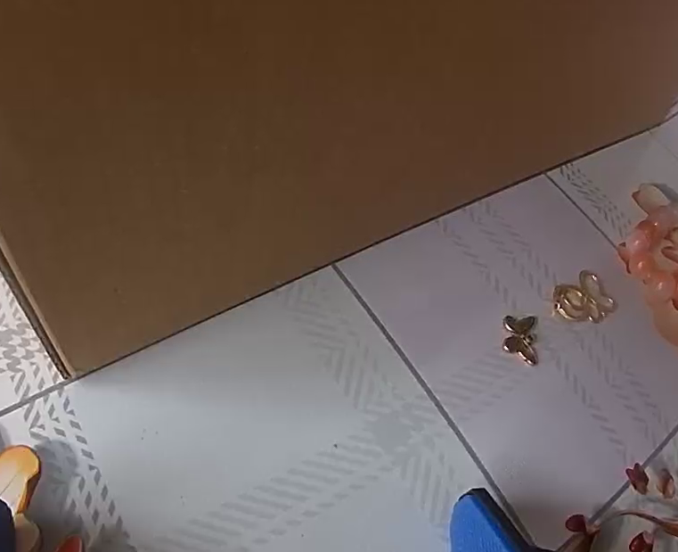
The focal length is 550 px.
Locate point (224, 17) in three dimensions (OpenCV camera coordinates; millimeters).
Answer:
(-15, -38, 72)

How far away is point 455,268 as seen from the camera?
158mm

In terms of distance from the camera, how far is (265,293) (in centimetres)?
14.2

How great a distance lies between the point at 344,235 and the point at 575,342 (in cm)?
7.5

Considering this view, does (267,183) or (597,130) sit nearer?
(267,183)

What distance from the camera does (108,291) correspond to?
102 mm

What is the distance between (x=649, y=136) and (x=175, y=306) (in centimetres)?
23.8

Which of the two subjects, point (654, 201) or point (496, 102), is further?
point (654, 201)

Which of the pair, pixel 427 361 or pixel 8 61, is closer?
pixel 8 61

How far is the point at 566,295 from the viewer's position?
160mm

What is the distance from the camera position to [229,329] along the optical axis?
13.5 centimetres

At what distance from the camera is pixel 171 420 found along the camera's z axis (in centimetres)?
11.8

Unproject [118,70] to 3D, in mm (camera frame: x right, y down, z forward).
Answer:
(-29, -30, 68)

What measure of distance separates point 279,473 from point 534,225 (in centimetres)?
11.7

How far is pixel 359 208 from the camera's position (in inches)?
5.34

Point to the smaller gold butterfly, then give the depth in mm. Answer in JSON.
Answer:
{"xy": [520, 340], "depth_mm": 147}

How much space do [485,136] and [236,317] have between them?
0.274 ft

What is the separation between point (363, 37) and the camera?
0.296ft
